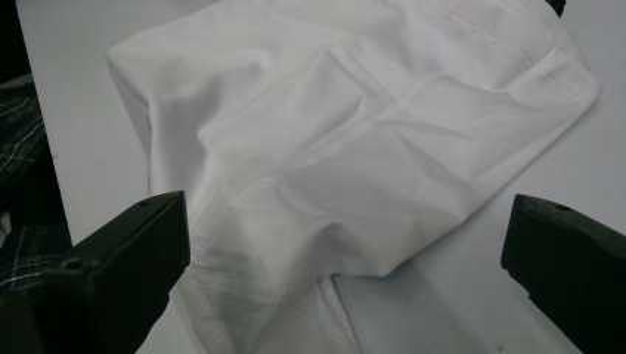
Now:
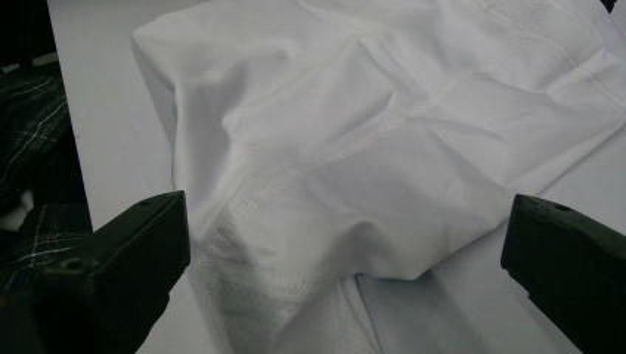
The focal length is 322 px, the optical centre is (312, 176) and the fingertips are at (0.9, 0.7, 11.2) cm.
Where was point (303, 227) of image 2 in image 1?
[275, 232]
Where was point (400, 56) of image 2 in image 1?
[368, 63]
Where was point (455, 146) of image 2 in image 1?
[422, 146]
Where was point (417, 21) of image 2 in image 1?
[383, 28]
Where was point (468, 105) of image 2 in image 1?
[434, 106]
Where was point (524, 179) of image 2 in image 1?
[489, 174]
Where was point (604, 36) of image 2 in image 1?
[555, 36]
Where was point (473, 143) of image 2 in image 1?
[439, 143]
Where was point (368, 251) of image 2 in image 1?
[339, 252]
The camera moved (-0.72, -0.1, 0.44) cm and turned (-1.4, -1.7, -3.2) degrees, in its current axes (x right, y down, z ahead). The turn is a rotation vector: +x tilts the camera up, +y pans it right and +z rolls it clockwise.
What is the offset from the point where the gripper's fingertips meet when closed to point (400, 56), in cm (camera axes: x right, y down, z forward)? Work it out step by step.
In image 1: (368, 63)
Lens distortion: small
Corrected for the turn = (368, 63) rotated by (1.4, 1.7, 3.2) degrees = (385, 57)
Shift in x = 385 - 400 = -15 px
Pixels from centre = 385 - 312 = 73 px
Depth = (focal length · move right - pixels from centre · move ahead) / shift = (322 · (-0.72) - 73 · 0.44) / (-15) = (-231.84 - 32.12) / (-15) = -263.96 / (-15) = 17.6 cm
Right of the camera = (x - centre x) · depth / focal length = (400 - 312) · 17.6 / 322 = 4.8 cm
Down from the camera = (y - centre y) · depth / focal length = (56 - 176) · 17.6 / 322 = -6.6 cm
From the fingertips = (right, down, depth) - fingertips = (4.8, -6.6, 17.6) - (0.9, 0.7, 11.2) = (3.9, -7.3, 6.4) cm
Is that point where the fingertips would close? no
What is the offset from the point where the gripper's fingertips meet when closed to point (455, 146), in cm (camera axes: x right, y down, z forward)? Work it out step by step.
In image 1: (422, 146)
Lens distortion: small
Corrected for the turn = (422, 146) rotated by (1.4, 1.7, 3.2) degrees = (435, 144)
Shift in x = 435 - 455 = -20 px
Pixels from centre = 435 - 312 = 123 px
Depth = (focal length · move right - pixels from centre · move ahead) / shift = (322 · (-0.72) - 123 · 0.44) / (-20) = (-231.84 - 54.12) / (-20) = -285.96 / (-20) = 14.3 cm
Right of the camera = (x - centre x) · depth / focal length = (455 - 312) · 14.3 / 322 = 6.4 cm
Down from the camera = (y - centre y) · depth / focal length = (146 - 176) · 14.3 / 322 = -1.3 cm
From the fingertips = (right, down, depth) - fingertips = (6.4, -1.3, 14.3) - (0.9, 0.7, 11.2) = (5.5, -2.0, 3.1) cm
Is that point where the fingertips would close? no
